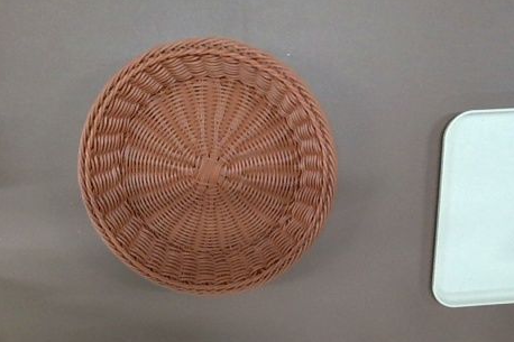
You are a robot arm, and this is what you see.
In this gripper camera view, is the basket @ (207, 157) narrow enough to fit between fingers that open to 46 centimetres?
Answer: yes
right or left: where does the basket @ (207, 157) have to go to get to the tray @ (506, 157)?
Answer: right
